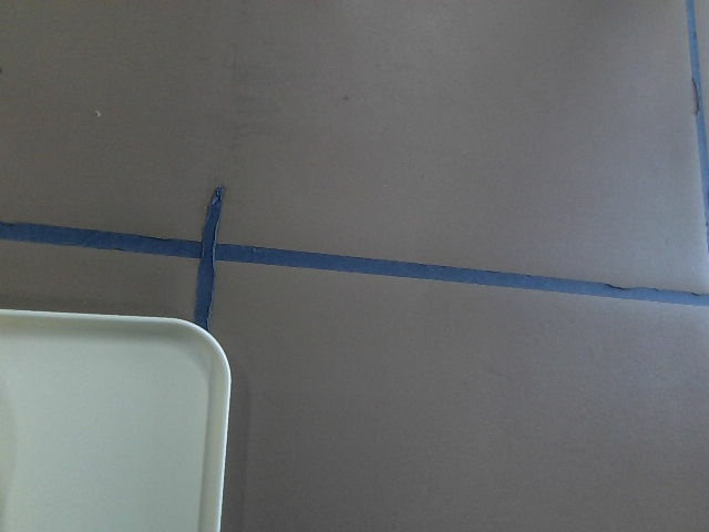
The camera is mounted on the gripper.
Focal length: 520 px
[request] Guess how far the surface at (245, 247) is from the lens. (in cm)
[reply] 30.4 cm.
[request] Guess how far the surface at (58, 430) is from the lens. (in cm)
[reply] 25.8 cm.
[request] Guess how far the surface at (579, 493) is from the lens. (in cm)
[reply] 35.2 cm.
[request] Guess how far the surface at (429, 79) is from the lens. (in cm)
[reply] 36.2 cm.
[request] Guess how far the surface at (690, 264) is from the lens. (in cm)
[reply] 41.6 cm.
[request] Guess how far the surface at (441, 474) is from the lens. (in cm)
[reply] 32.2 cm.
